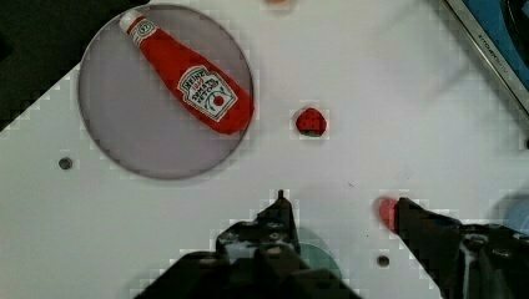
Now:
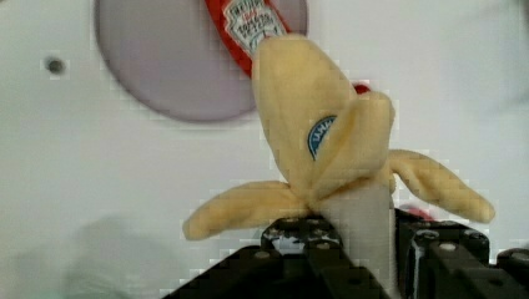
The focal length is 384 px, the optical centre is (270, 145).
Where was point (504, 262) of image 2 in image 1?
on the gripper
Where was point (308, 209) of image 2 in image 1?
moved
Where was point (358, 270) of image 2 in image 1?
on the gripper
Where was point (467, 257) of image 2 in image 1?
on the gripper
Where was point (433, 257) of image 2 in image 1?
on the gripper
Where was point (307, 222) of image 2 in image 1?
on the gripper
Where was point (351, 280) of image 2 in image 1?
on the gripper
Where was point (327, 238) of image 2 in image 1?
on the gripper
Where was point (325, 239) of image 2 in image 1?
on the gripper
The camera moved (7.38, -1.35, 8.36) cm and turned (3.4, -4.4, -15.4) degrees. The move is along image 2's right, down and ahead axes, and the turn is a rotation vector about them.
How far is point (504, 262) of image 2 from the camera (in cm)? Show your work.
Same point in image 1: it moves with the camera, so can't triangulate
Depth by eye: about 11.0 cm
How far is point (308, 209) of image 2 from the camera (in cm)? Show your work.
Same point in image 1: it moved, so can't triangulate
Depth by eye: about 15.4 cm
